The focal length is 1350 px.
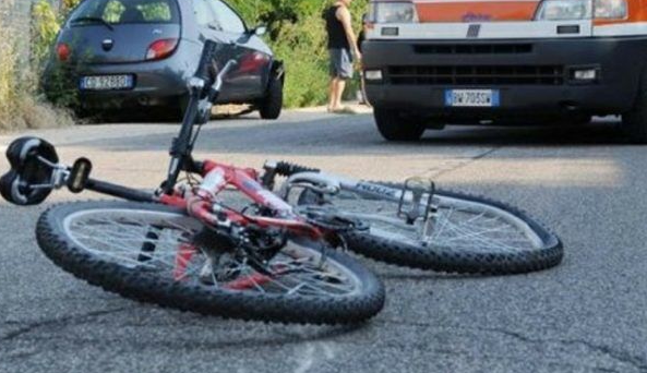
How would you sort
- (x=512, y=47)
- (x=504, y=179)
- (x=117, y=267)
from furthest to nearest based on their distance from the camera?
(x=512, y=47), (x=504, y=179), (x=117, y=267)

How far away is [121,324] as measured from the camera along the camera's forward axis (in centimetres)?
396

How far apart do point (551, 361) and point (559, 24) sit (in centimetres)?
681

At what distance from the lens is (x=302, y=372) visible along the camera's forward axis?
349 centimetres

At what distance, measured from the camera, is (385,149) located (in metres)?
10.7

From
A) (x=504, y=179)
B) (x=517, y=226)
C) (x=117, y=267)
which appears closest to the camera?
(x=117, y=267)

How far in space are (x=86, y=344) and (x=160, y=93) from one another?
10.3 m

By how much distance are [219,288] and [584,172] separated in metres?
5.43

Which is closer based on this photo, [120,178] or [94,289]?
[94,289]

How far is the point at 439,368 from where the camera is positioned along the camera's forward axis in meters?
3.59

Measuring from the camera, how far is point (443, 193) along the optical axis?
5.04 metres

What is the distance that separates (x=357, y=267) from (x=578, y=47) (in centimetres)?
647

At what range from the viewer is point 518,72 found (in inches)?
408

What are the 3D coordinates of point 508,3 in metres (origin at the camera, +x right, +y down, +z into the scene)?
(1.40, -1.38, 10.24)

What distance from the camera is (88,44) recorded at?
14.1 metres

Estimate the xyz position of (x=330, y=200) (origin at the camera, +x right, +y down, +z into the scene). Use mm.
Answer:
(22, 46, 4595)

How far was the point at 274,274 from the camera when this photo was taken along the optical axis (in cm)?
394

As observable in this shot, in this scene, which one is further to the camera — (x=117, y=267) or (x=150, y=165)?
(x=150, y=165)

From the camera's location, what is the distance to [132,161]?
9.61 meters

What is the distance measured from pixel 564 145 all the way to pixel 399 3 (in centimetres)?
179

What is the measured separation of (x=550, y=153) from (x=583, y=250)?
4.71 m

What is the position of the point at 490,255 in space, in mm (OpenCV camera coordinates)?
(592, 246, 4802)

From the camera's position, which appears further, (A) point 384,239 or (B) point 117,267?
(A) point 384,239
